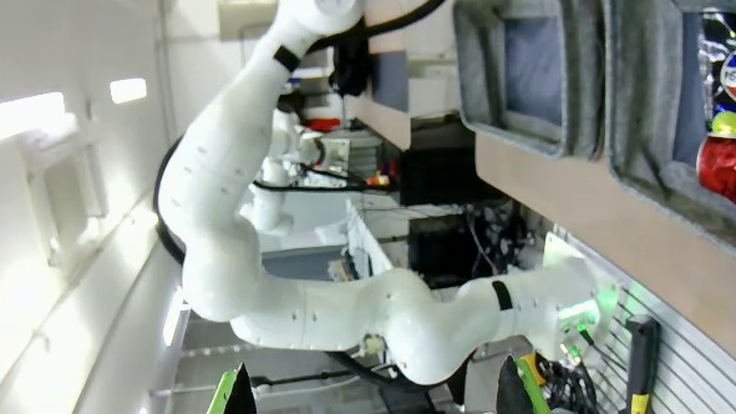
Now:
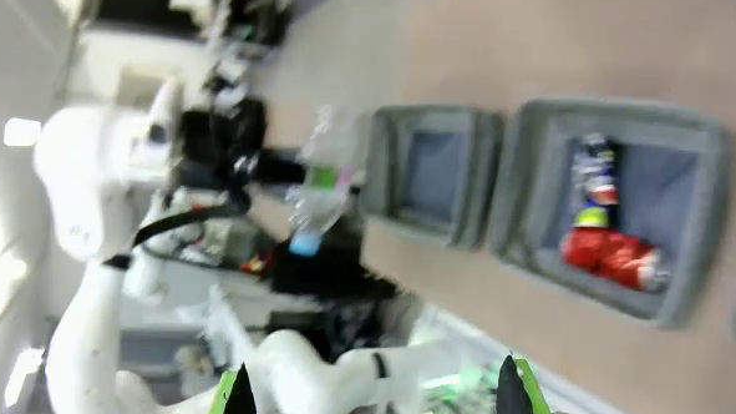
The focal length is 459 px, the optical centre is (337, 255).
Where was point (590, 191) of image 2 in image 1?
[727, 86]
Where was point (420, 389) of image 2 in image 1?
[551, 319]
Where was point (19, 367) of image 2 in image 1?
[174, 304]
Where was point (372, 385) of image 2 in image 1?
[495, 320]
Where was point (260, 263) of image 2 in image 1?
[385, 177]
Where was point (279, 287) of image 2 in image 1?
[406, 200]
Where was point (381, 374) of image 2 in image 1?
[505, 305]
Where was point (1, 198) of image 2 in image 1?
[121, 156]
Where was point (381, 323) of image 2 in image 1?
[526, 220]
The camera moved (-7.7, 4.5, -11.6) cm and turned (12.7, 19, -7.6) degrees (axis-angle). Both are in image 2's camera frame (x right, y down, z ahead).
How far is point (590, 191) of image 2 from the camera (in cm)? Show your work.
In image 1: (727, 86)
Lens distortion: too large to triangulate
Depth by eye ≈ 47.7 cm
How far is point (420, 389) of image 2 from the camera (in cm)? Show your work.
In image 1: (551, 319)
Lens distortion: too large to triangulate
Depth by eye ≈ 88.6 cm
